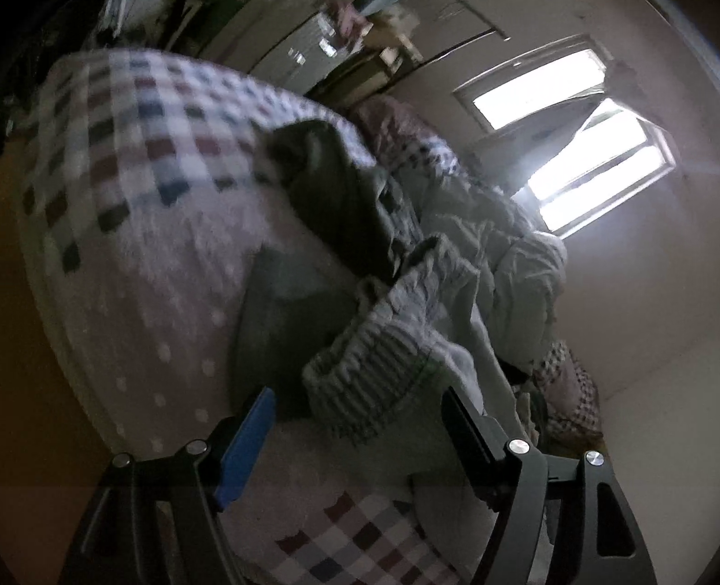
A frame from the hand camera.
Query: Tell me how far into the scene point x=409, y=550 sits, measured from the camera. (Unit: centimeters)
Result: about 18.3 centimeters
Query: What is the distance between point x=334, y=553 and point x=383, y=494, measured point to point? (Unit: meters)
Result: about 0.067 meters
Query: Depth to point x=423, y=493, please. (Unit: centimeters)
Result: about 19.8 centimeters
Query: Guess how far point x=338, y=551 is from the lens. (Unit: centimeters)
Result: about 15.3 centimeters
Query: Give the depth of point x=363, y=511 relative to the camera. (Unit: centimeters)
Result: about 17.6 centimeters
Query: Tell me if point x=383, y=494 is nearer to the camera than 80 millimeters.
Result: no
